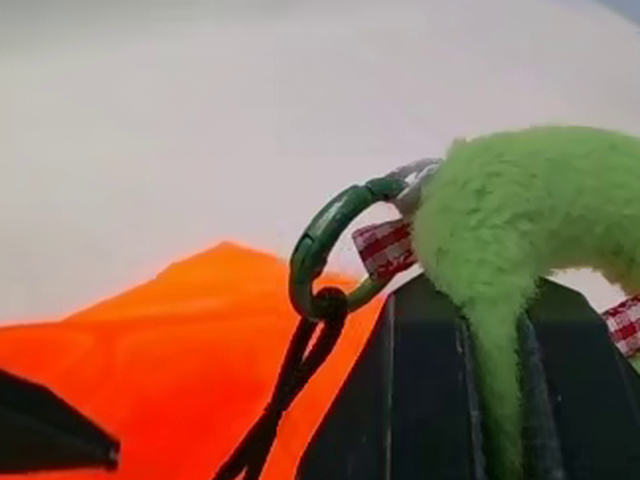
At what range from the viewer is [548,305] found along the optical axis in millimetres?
83

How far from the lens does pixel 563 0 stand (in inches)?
30.30

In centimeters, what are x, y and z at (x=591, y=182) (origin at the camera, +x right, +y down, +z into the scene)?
(3.3, -0.7, 9.2)

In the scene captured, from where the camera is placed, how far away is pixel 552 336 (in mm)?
77

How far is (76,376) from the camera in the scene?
0.232 meters

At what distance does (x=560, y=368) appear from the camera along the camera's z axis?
0.072m

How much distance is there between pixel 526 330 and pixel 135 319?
0.199m

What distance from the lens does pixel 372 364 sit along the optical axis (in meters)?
0.074

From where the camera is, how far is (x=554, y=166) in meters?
0.091

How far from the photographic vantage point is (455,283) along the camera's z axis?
0.271ft

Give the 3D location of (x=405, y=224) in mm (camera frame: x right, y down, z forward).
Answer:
(10, -2, 94)

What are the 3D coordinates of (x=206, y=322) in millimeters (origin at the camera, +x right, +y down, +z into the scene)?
(-36, 27, 256)

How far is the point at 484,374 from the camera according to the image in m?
0.078

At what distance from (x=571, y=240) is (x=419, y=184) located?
0.064ft
